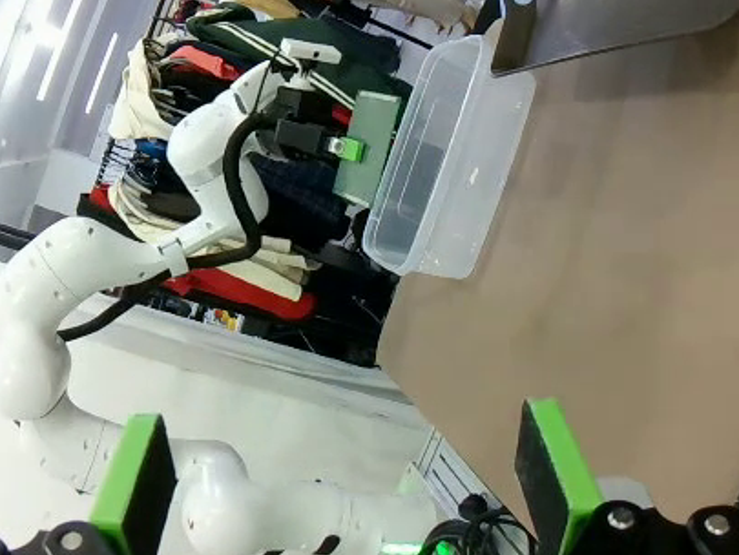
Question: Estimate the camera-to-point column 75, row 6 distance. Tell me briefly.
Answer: It's about 4.83 metres away.

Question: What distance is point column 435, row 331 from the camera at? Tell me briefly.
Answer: Estimated at 0.92 metres.

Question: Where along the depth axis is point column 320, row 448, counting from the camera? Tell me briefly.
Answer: The depth is 2.08 metres.

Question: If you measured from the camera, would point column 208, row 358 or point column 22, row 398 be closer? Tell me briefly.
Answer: That would be point column 22, row 398.

